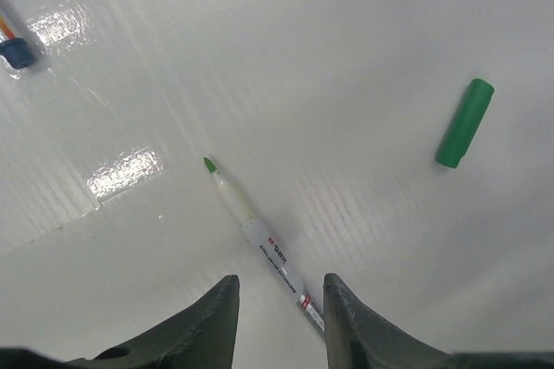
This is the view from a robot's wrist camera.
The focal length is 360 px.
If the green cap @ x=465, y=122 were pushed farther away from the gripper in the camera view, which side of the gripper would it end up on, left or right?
right
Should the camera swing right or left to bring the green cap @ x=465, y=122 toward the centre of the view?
right
